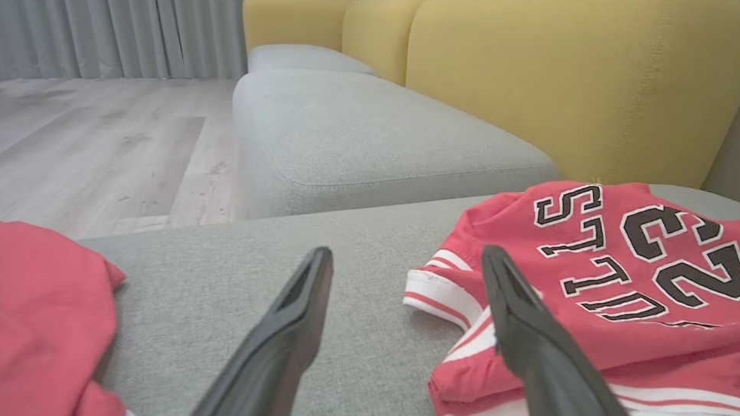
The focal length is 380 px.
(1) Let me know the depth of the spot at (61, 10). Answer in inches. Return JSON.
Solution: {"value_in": 112.4}
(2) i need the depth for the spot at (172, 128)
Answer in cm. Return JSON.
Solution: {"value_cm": 191.8}
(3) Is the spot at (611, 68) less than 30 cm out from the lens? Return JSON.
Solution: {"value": false}
